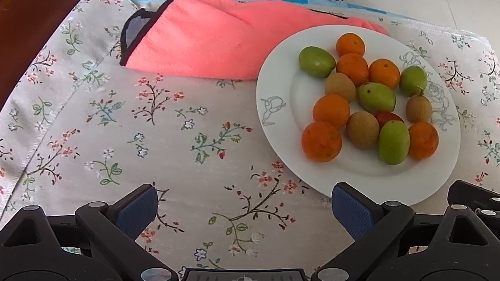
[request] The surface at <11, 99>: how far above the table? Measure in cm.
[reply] 3.5 centimetres.
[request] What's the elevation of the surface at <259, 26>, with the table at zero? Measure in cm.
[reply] 2.2 centimetres.
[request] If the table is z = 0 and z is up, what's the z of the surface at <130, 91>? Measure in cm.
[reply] 0.0 centimetres.
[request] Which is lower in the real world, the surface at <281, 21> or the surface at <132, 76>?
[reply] The surface at <132, 76>.
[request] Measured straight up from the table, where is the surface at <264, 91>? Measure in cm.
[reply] 1.8 centimetres.
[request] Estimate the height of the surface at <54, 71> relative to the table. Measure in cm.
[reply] 2.1 centimetres.
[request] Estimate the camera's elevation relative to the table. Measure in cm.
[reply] 22.4 centimetres.
